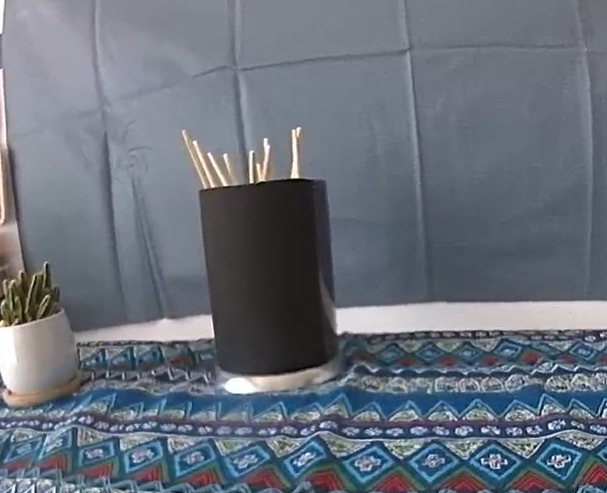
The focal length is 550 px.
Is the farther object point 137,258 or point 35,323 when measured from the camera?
point 137,258

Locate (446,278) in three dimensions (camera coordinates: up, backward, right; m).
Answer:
(-0.035, -0.631, 0.167)

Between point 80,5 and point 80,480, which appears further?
point 80,5

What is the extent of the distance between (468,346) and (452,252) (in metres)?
0.162

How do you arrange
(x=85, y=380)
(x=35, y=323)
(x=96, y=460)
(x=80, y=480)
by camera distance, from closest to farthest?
(x=80, y=480) → (x=96, y=460) → (x=35, y=323) → (x=85, y=380)

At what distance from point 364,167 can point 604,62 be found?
1.053ft

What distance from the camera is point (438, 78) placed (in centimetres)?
60.8

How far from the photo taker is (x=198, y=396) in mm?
425

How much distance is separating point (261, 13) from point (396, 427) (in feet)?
1.745

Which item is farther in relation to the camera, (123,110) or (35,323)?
(123,110)

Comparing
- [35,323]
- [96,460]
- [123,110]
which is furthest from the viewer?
[123,110]

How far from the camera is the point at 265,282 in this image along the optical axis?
423mm

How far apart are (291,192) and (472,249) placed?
11.32 inches

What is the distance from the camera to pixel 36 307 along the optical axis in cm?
46.0

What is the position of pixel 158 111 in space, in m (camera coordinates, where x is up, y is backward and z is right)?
(0.183, -0.688, -0.188)

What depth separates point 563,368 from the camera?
397 mm

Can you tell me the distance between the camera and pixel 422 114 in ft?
2.022

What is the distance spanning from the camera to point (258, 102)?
2.153 ft

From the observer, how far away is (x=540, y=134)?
58.7 cm

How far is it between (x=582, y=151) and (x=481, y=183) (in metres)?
0.129

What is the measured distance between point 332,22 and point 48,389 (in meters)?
0.506

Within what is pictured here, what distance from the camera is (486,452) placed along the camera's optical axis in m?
0.281

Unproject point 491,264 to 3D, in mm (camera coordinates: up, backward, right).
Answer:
(-15, -616, 218)
